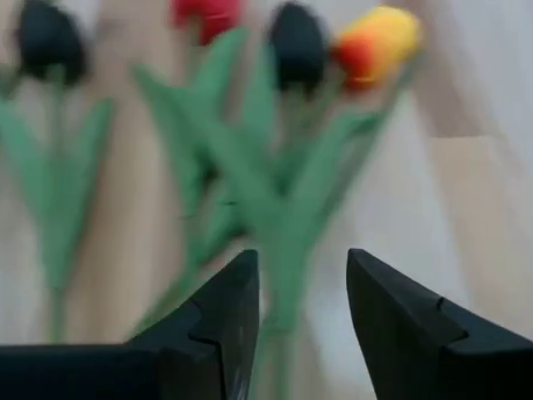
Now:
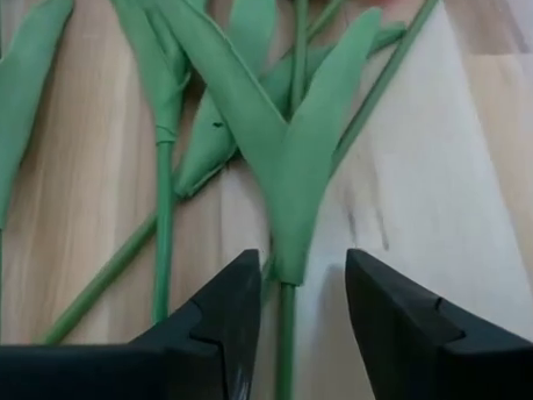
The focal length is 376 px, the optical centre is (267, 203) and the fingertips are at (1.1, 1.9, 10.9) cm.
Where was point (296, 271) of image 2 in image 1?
[290, 318]
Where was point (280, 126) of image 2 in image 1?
[278, 200]
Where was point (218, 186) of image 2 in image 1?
[228, 254]
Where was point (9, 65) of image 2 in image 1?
[69, 157]
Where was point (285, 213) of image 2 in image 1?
[282, 271]
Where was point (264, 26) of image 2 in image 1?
[263, 123]
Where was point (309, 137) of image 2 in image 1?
[301, 208]
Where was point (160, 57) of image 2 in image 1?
[185, 151]
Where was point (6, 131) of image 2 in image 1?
[67, 211]
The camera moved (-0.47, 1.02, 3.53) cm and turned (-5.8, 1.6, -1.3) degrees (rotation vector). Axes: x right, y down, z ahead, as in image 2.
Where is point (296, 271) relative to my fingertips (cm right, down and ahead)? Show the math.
In image 1: (290, 318)
Lens distortion: small
Corrected for the turn = (290, 318) rotated by (5.8, -1.6, 1.3) degrees = (277, 278)
Parallax in x = 277 - 296 = -19 px
Pixels from centre = 277 - 267 = 10 px
Depth = (focal length * move right - pixels from centre * move ahead) / parallax = (376 * (-0.47) - 10 * 3.53) / (-19) = (-176.72 - 35.3) / (-19) = -212.02 / (-19) = 11.2 cm
Right of the camera = (x - centre x) * depth / focal length = (296 - 267) * 11.2 / 376 = 0.9 cm
Down from the camera = (y - centre y) * depth / focal length = (271 - 203) * 11.2 / 376 = 2.0 cm
Offset = (right, down, depth) - fingertips = (0.9, 2.0, 11.2) - (1.1, 1.9, 10.9) = (-0.2, 0.1, 0.3) cm
Would the fingertips close on that exact spot? yes
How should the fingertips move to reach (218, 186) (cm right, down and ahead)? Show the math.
In image 1: (228, 254)
Lens distortion: small
Corrected for the turn = (228, 254) rotated by (5.8, -1.6, 1.3) degrees = (217, 215)
Parallax in y = 215 - 186 = 29 px
Pixels from centre = 215 - 203 = 12 px
Depth = (focal length * move down - pixels from centre * move ahead) / parallax = (376 * 1.02 - 12 * 3.53) / 29 = (383.52 - 42.36) / 29 = 341.16 / 29 = 11.8 cm
Right of the camera = (x - centre x) * depth / focal length = (218 - 267) * 11.8 / 376 = -1.5 cm
Down from the camera = (y - centre y) * depth / focal length = (186 - 203) * 11.8 / 376 = -0.5 cm
Offset = (right, down, depth) - fingertips = (-1.5, -0.5, 11.8) - (1.1, 1.9, 10.9) = (-2.6, -2.4, 0.9) cm
Would the fingertips close on that exact spot? no
